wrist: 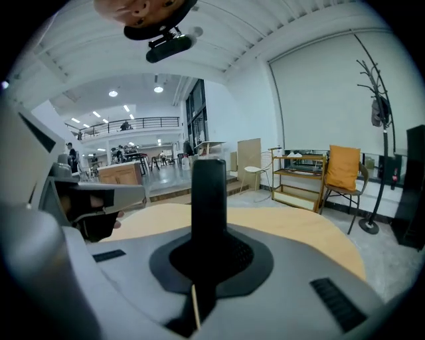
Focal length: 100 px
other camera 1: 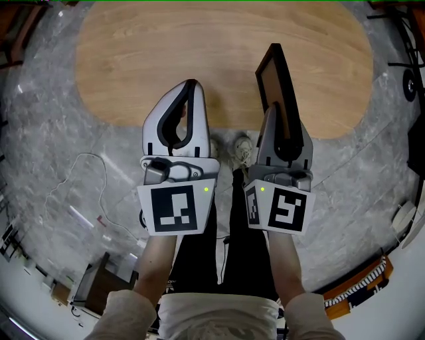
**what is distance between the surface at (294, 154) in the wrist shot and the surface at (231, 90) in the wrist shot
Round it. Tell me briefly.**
Best guess: 2.1 m.

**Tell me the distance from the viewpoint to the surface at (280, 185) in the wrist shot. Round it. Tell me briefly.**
About 1.5 m.

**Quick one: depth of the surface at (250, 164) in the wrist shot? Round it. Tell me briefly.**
It's roughly 2.0 m from the lens.

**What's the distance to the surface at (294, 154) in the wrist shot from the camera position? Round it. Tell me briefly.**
Somewhere near 1.1 m.

